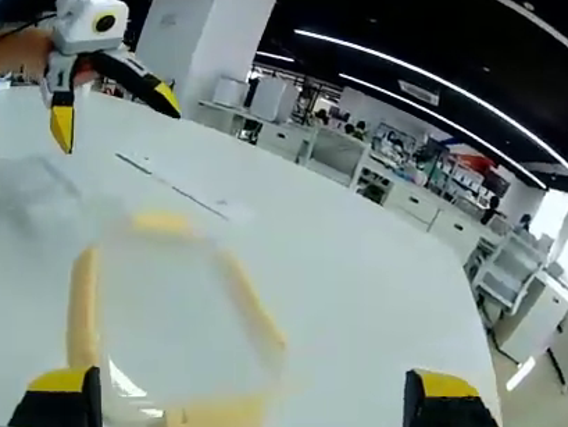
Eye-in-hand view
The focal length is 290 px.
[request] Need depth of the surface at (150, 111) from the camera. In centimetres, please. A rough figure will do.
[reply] 110
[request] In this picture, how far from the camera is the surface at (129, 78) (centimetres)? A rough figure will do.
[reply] 28
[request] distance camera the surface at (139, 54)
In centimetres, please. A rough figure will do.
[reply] 298
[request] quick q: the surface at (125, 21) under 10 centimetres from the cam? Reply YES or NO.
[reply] NO.
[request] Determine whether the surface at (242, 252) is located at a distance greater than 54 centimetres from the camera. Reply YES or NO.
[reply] NO.
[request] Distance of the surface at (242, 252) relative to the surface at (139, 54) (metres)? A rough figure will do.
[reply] 3.76
